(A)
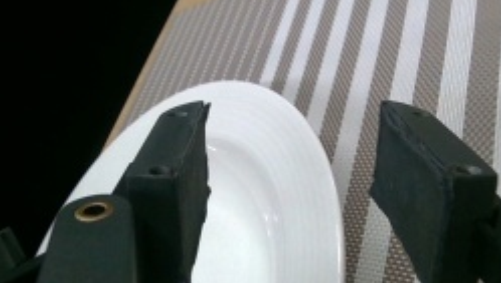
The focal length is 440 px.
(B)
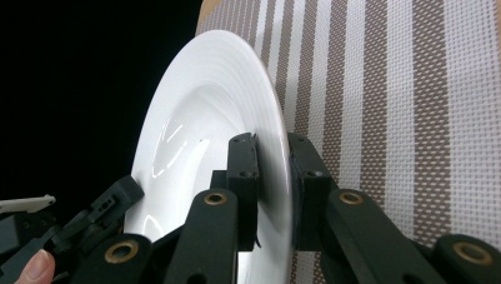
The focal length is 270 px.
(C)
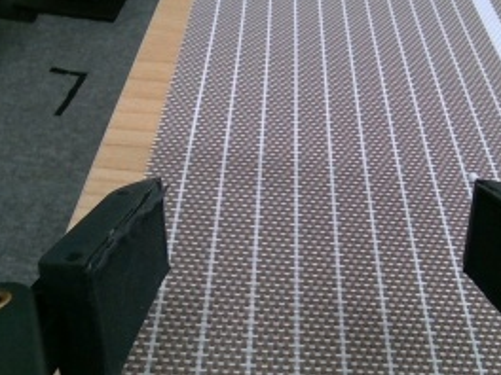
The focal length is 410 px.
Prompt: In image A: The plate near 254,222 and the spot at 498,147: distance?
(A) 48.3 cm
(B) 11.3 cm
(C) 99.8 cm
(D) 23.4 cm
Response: (B)

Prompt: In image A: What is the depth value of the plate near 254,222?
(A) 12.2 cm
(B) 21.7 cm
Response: (B)

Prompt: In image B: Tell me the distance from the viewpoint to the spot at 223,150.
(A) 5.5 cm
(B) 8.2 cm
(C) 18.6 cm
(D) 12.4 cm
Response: (C)

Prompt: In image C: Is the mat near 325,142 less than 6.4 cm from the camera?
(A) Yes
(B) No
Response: (B)

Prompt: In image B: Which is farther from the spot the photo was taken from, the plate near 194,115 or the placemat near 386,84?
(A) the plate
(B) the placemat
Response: (A)

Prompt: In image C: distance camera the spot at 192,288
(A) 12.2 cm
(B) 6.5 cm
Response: (A)

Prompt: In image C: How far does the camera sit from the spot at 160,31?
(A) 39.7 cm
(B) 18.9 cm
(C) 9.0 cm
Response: (B)

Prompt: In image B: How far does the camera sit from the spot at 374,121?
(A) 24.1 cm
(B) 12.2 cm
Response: (B)

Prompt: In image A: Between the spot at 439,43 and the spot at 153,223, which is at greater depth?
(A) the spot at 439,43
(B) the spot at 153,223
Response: (A)

